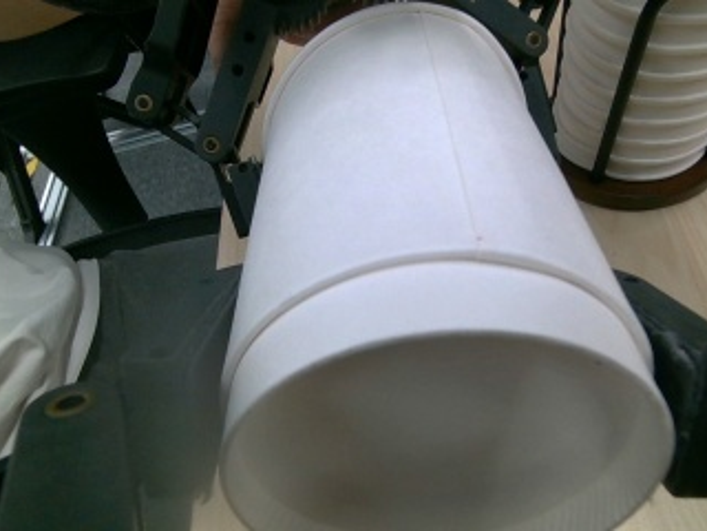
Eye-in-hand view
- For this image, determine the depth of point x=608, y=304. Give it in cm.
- Around 6.4 cm.
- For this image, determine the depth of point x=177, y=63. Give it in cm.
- Around 15.4 cm.
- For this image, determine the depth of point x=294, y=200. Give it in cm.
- Around 7.7 cm.
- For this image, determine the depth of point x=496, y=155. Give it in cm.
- Around 7.5 cm.
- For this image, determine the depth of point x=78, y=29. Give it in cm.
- Around 43.5 cm.
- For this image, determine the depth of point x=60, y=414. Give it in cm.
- Around 6.2 cm.
